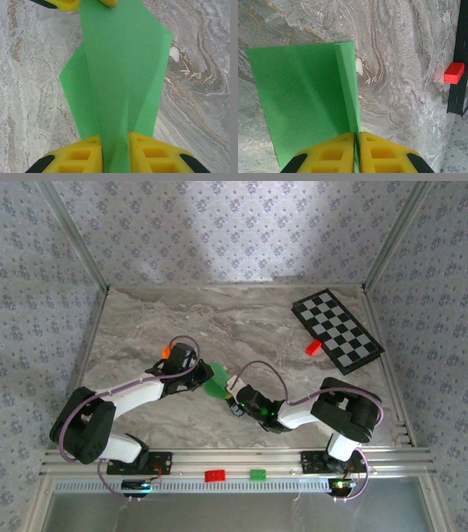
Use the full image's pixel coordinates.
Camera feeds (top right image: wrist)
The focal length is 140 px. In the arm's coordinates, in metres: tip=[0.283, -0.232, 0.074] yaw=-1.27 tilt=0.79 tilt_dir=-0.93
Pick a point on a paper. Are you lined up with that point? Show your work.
Paper: at (302, 97)
Spot straight below the gripper: (326, 121)
Offset right in the image ≈ -0.015 m
Offset up in the image ≈ 0.022 m
Image right, in the arm's axes = (cos(yaw), sin(yaw)) = (cos(-1.27), sin(-1.27)) = (0.296, -0.955)
Image up, in the arm's axes = (-sin(yaw), cos(yaw)) = (0.955, 0.296)
Move = offset right · image right + offset up · image up = -0.015 · (0.296, -0.955) + 0.022 · (0.955, 0.296) = (0.017, 0.021) m
Target = tip + move = (0.283, -0.232) + (0.017, 0.021) = (0.300, -0.211) m
Length of the move = √(0.017² + 0.021²) = 0.027 m
Lined up (within 0.02 m)? 0.027 ≥ 0.02, so no
